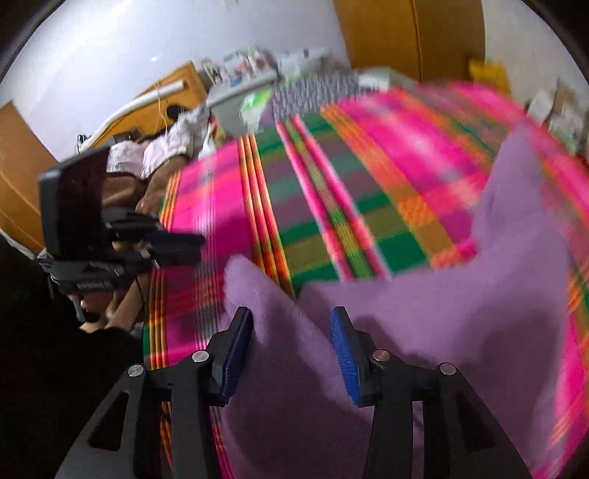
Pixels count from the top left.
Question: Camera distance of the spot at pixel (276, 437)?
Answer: 9.9 centimetres

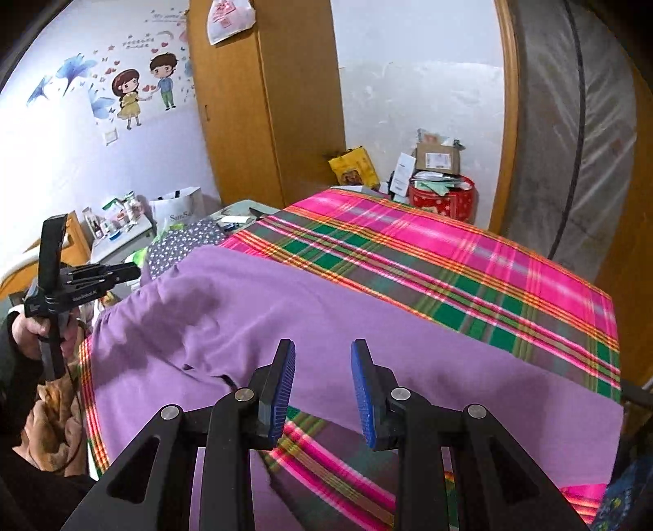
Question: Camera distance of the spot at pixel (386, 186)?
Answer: 142.0 centimetres

